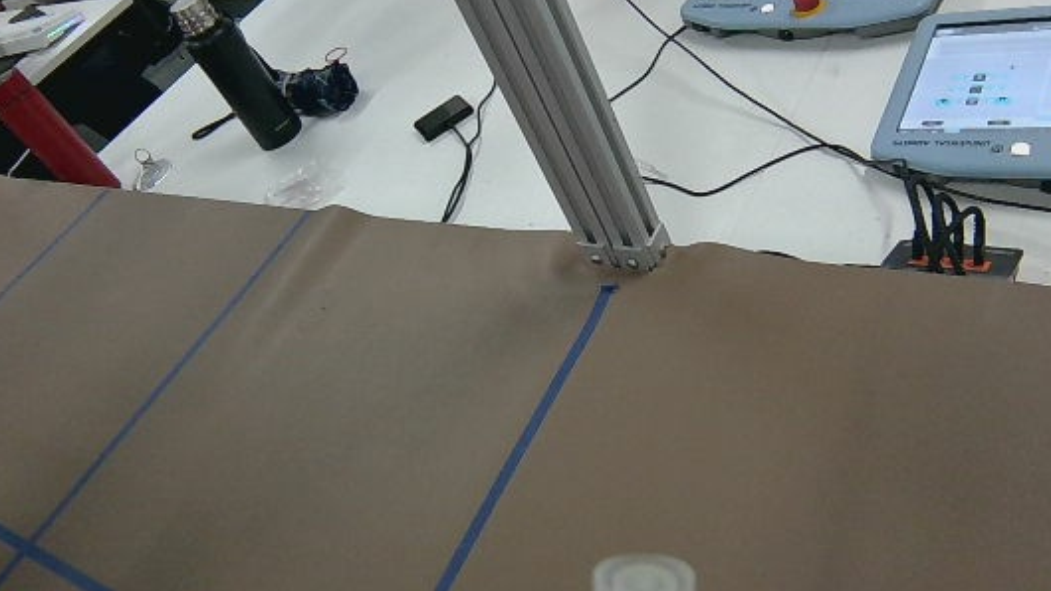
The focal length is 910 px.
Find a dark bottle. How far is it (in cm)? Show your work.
Position in the image: (217, 46)
Edge pixels: (215, 83), (256, 55)
Size in pixels = √((256 - 215)² + (83 - 55)²) = 50 px
Actual size ≈ 6.7 cm
Distance from the camera = focal length · actual size / size in pixels = 910 · 6.7 / 50 = 121.9 cm
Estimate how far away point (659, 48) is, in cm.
112.2
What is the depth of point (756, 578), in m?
0.505
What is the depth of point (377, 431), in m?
0.694
